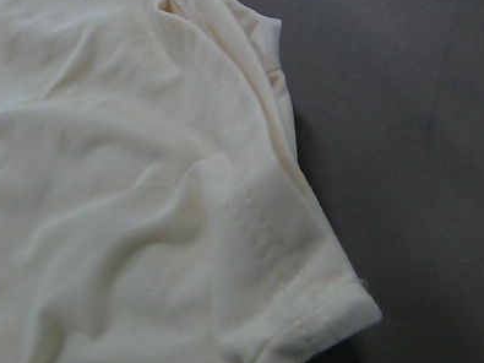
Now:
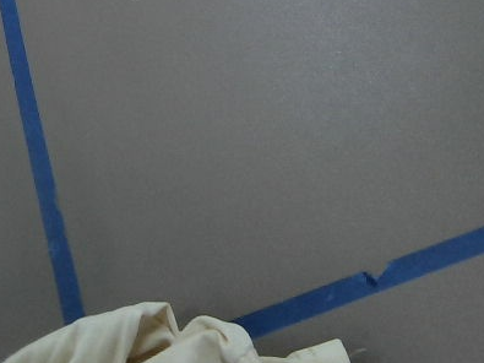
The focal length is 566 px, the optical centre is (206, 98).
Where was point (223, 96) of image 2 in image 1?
out of view
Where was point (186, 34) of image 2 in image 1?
out of view
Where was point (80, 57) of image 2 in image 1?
out of view
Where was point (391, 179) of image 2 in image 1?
out of view
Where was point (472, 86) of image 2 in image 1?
out of view
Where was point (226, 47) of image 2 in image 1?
out of view
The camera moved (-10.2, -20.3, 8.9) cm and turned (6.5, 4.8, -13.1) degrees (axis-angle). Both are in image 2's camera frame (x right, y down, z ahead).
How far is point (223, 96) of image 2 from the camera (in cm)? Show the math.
In image 1: out of view, so can't triangulate
Depth ≈ 28.8 cm
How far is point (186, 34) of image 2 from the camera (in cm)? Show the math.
In image 1: out of view, so can't triangulate
Depth ≈ 30.8 cm
